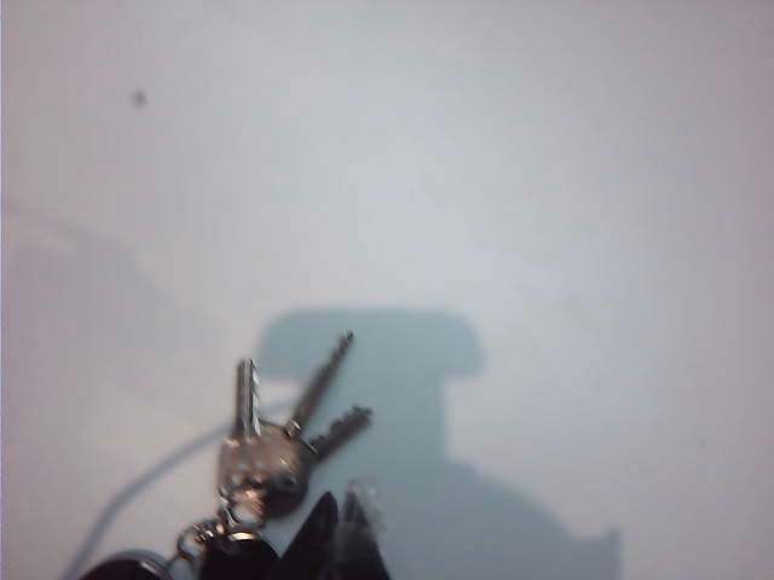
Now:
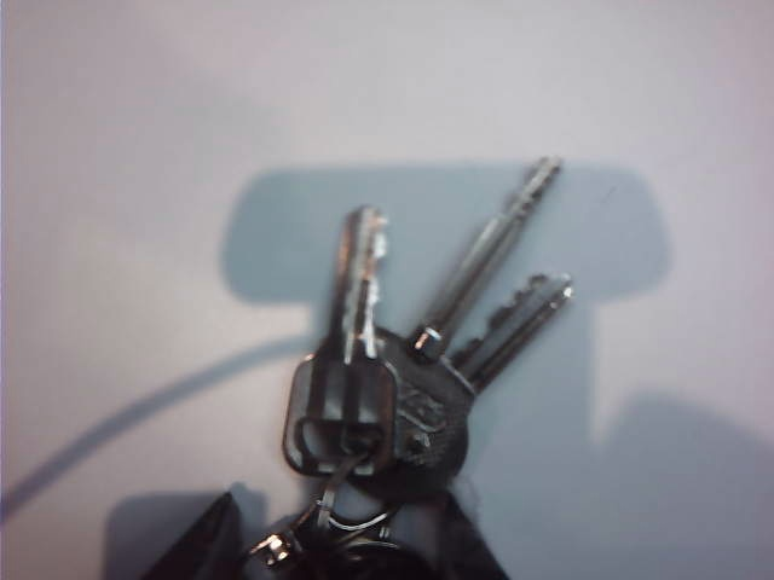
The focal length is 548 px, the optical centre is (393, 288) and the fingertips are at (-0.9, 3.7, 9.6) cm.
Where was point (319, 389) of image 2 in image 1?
[234, 456]
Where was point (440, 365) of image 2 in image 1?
[301, 441]
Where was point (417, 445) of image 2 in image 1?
[289, 481]
